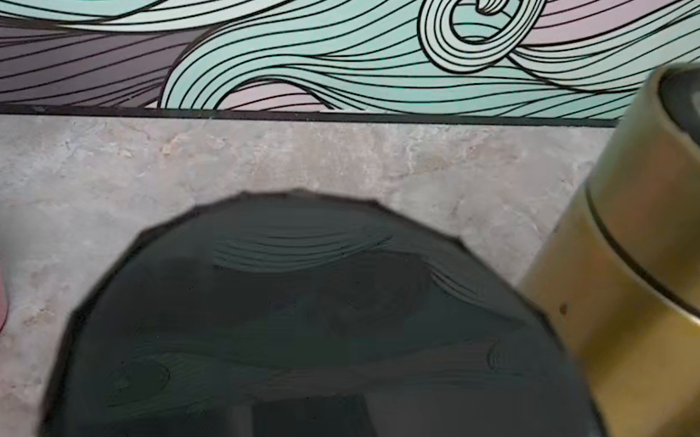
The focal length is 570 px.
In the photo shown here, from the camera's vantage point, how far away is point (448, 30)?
523mm

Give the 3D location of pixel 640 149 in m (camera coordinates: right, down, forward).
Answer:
(0.063, -0.015, 0.138)

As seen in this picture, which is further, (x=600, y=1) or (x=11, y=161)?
(x=600, y=1)

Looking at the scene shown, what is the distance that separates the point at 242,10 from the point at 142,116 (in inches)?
4.81

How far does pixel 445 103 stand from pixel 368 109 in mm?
77

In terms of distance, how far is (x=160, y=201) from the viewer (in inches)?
15.14

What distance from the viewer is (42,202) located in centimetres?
35.8

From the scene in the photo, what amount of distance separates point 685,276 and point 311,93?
16.53 inches

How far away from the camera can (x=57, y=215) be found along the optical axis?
13.95 inches

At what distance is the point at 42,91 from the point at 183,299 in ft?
1.519

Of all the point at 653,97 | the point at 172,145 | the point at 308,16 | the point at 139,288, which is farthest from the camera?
the point at 308,16

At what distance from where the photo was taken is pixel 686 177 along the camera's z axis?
129 mm

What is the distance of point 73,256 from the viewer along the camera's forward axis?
0.337m

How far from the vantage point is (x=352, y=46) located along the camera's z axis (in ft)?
1.660

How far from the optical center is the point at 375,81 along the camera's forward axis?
1.756 feet

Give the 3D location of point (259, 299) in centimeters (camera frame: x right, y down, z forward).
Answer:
(-1.1, 0.9, 6.7)
